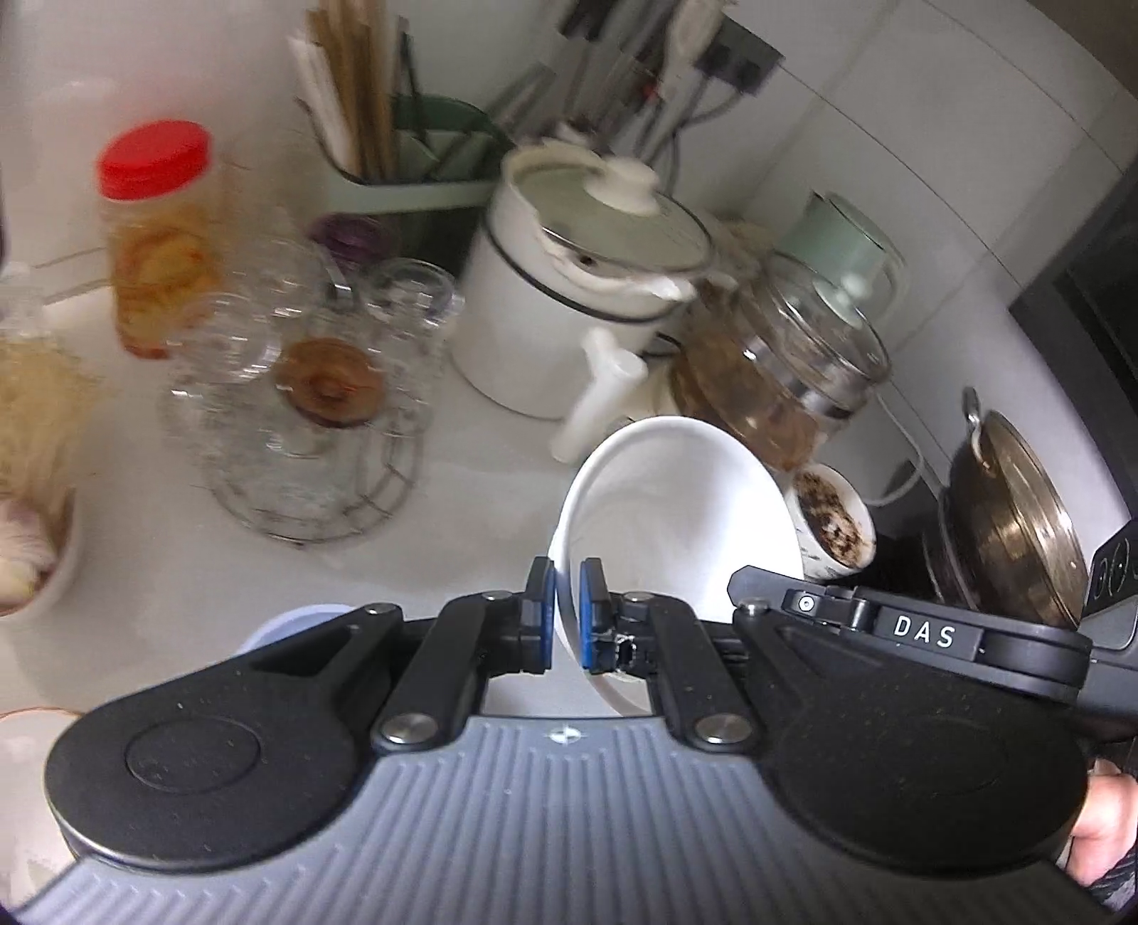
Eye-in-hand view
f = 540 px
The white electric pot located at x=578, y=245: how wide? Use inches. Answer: 6.4 in.
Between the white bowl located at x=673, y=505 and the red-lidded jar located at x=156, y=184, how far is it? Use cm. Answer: 37.2 cm.
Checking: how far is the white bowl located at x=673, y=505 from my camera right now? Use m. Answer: 0.217 m.
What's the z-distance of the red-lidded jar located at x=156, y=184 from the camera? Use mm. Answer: 240 mm.
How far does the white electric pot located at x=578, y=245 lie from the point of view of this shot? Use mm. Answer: 337 mm.
